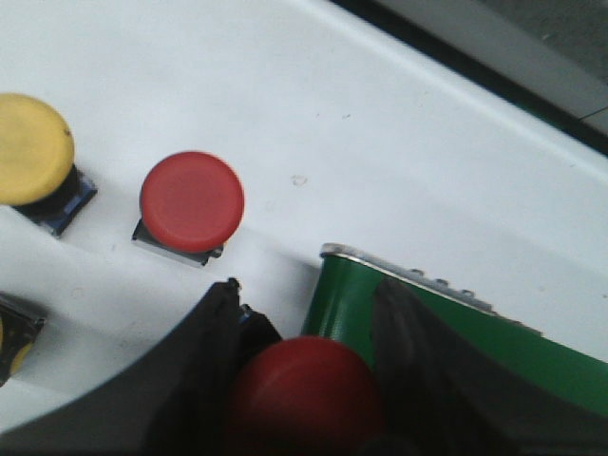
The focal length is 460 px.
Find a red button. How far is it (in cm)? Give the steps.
Location: (193, 199)
Opposite edges: (141, 201), (243, 201)
Apparent size = 243 - 141 = 102 px
True size ≈ 3.8 cm
Depth = focal length · true size / apparent size = 460 · 3.8 / 102 = 17.1 cm
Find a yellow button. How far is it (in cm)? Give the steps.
Location: (36, 142)
Opposite edges: (37, 100), (37, 199)
Apparent size = 199 - 100 = 99 px
True size ≈ 3.5 cm
Depth = focal length · true size / apparent size = 460 · 3.5 / 99 = 16.3 cm
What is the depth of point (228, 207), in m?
0.179
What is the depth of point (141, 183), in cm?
24.4
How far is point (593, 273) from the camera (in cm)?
33.0
